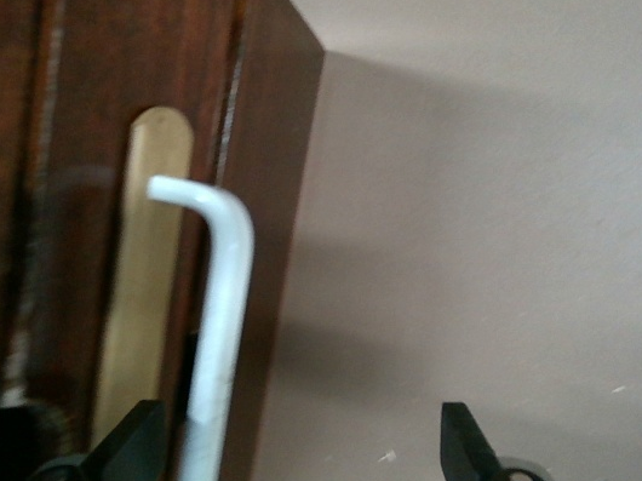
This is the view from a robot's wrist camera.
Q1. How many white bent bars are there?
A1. There is one white bent bar.

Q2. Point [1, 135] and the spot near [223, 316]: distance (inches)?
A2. About 2.9 inches.

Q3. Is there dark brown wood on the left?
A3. Yes, there is.

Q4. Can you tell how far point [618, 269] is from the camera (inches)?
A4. About 9.7 inches.

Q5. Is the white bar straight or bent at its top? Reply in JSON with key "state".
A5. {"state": "bent"}

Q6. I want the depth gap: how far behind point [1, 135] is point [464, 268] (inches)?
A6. About 6.6 inches.

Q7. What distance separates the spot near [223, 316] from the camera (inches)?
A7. About 5.7 inches.

